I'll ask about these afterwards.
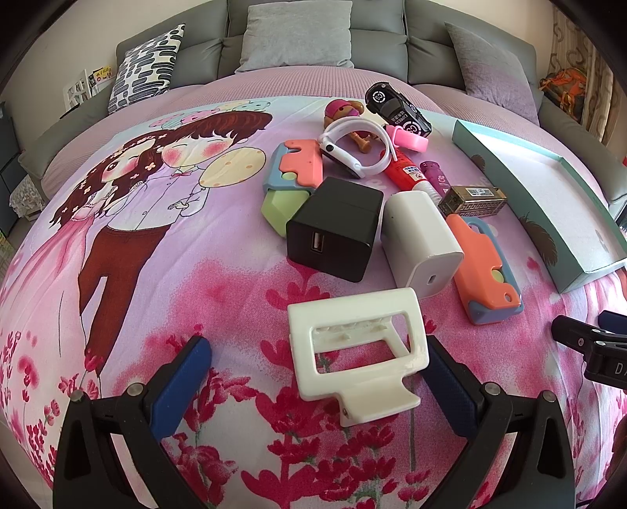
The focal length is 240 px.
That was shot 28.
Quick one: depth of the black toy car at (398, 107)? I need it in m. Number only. 0.170
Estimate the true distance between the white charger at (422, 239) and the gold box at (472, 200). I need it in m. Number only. 0.074
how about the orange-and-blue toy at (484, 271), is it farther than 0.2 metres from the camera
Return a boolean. false
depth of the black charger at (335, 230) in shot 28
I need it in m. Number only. 0.108
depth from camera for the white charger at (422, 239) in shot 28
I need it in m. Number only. 0.095
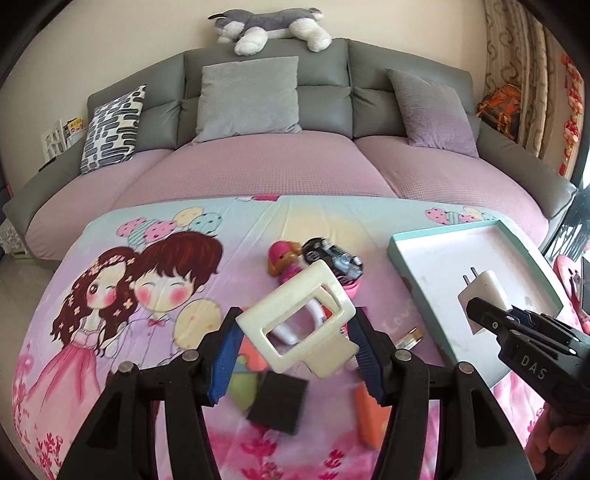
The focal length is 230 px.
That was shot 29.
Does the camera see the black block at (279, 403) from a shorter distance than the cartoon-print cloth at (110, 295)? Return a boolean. true
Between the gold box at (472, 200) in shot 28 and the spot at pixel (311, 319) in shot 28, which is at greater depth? gold box at (472, 200) in shot 28
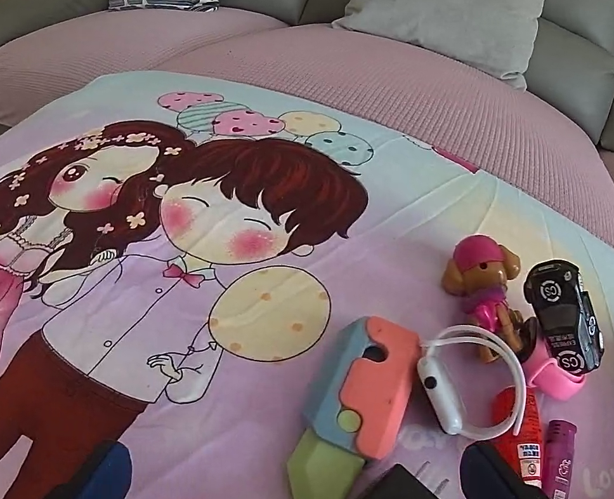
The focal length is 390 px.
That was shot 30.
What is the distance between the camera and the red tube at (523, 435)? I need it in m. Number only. 0.154
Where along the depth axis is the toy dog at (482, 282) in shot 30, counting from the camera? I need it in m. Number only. 0.208
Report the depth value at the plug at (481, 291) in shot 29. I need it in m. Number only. 0.138
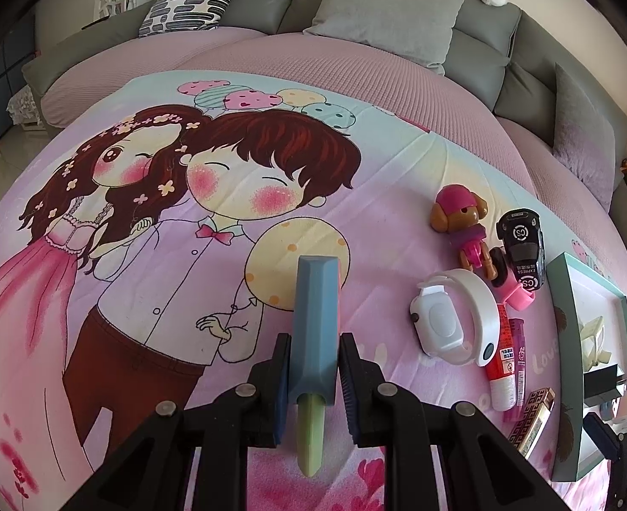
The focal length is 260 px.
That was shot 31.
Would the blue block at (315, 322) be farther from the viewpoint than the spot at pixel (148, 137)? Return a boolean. false
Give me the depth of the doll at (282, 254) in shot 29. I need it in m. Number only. 0.259
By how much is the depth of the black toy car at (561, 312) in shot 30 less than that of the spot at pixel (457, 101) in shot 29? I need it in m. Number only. 0.494
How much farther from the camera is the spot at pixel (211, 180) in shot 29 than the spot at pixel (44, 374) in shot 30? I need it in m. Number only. 0.330
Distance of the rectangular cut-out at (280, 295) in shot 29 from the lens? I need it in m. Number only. 0.101
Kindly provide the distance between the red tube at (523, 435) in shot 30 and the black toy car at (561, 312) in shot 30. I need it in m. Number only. 0.066
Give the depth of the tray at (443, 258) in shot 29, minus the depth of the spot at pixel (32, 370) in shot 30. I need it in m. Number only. 0.128
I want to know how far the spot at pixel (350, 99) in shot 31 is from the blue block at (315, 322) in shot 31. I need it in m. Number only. 0.304
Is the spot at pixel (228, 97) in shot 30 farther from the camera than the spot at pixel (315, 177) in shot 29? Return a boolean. false
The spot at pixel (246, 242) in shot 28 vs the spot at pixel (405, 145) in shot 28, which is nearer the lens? spot at pixel (246, 242) in shot 28
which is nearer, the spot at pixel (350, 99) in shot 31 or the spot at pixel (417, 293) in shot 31 spot at pixel (417, 293) in shot 31
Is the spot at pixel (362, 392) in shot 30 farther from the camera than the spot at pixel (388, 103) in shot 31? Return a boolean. false
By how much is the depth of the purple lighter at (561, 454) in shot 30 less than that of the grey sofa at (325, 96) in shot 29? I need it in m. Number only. 0.624
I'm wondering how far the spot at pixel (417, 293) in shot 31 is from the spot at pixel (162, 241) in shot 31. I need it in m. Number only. 0.167
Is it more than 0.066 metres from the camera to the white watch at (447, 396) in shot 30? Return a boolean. true
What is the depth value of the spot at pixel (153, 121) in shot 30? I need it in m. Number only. 0.327
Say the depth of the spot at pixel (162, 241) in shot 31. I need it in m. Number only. 0.145
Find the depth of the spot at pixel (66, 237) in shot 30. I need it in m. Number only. 0.224
